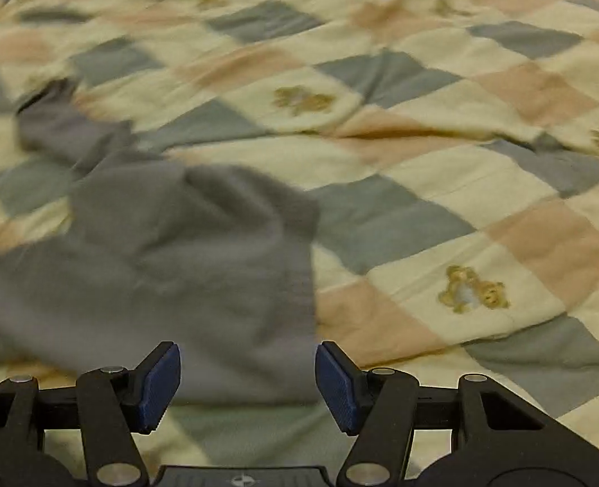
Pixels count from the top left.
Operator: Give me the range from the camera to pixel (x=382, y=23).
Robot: 60.0 cm
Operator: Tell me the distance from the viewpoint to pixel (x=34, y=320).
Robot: 37.3 cm
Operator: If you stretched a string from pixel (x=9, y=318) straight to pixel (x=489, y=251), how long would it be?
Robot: 51.9 cm
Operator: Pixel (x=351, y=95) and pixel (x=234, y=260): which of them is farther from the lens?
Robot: Pixel (x=351, y=95)
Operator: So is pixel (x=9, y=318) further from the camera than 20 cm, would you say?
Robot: Yes
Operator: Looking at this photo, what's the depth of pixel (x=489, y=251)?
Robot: 40.6 cm
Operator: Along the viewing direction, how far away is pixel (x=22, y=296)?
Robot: 38.5 cm
